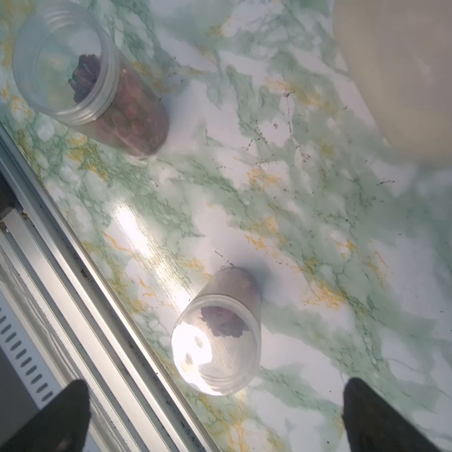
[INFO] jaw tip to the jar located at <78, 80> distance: 7 in
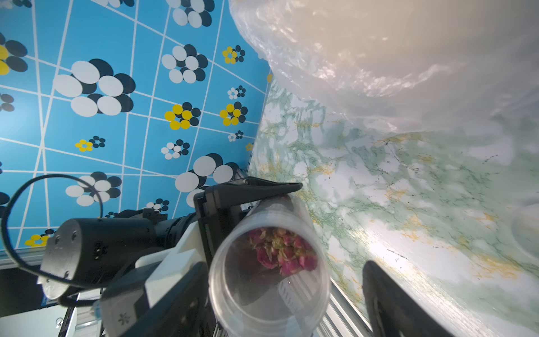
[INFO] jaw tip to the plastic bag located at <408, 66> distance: 4 in
